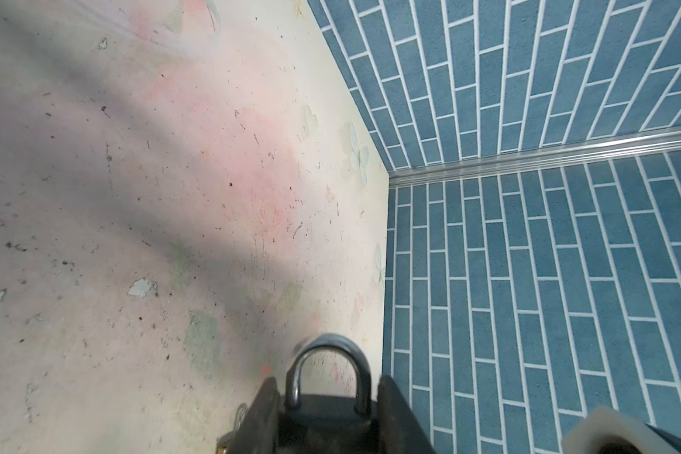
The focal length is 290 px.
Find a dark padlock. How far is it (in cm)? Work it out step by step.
Pixel: (326, 425)
Endpoints: (285, 394), (370, 395)
Size in pixels = sqrt((370 - 285)**2 + (395 - 394)**2) = 85 px
Real size ~ 2.6 cm
Distance = focal length * real size / size in pixels = 290 * 2.6 / 85 = 8.9 cm
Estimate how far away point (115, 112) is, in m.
0.175
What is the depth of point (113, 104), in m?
0.174
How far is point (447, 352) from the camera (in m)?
0.616
